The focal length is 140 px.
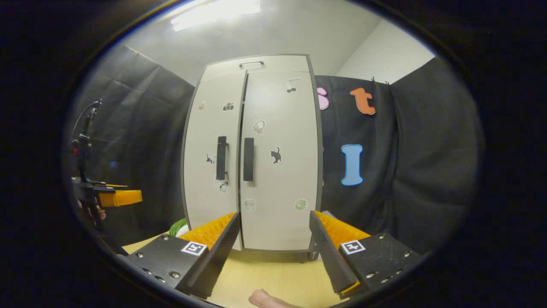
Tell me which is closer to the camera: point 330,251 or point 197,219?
point 330,251

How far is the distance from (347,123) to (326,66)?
5.372 ft

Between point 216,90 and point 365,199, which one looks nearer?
point 216,90

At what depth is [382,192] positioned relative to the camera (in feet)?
2.528

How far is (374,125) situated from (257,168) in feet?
3.012

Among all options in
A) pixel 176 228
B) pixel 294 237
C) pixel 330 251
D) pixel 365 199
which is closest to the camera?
pixel 330 251

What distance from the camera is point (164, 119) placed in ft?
2.345

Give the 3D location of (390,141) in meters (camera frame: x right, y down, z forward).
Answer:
(0.867, -0.133, 0.742)

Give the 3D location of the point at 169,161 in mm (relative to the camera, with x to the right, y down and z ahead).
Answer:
(-815, 34, 833)

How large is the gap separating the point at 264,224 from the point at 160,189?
885mm

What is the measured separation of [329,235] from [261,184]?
14.83 inches

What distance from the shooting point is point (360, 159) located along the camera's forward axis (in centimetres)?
82.5

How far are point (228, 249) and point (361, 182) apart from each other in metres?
0.985

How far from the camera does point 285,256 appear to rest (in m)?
0.477

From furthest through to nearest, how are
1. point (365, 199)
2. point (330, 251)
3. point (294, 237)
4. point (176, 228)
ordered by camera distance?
point (365, 199) > point (176, 228) > point (294, 237) > point (330, 251)

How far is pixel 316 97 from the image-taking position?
1.467 feet

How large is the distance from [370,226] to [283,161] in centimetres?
105.3

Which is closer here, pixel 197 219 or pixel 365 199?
pixel 197 219

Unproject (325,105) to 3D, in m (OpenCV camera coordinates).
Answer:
(0.384, -0.438, 0.896)

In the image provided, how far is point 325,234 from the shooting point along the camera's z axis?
0.091m

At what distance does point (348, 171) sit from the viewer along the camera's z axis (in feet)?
2.775

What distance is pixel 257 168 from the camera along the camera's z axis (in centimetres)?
45.6

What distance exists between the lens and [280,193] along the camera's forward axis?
446 mm
